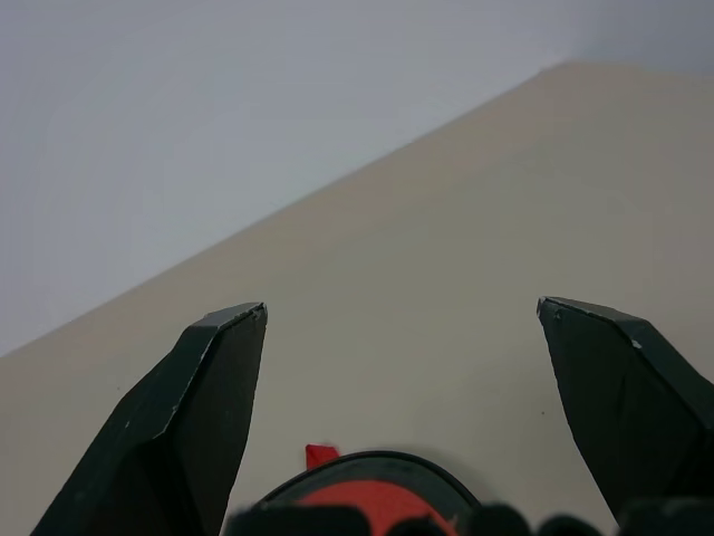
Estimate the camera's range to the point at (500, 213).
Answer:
Around 36.8 centimeters.
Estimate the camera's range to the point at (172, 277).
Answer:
Around 56.6 centimeters.
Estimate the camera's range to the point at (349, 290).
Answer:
Around 38.1 centimeters.
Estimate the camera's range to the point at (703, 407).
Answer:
Around 6.0 centimeters.
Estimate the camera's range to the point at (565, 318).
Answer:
Around 9.1 centimeters.
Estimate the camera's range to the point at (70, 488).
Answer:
Around 5.4 centimeters.
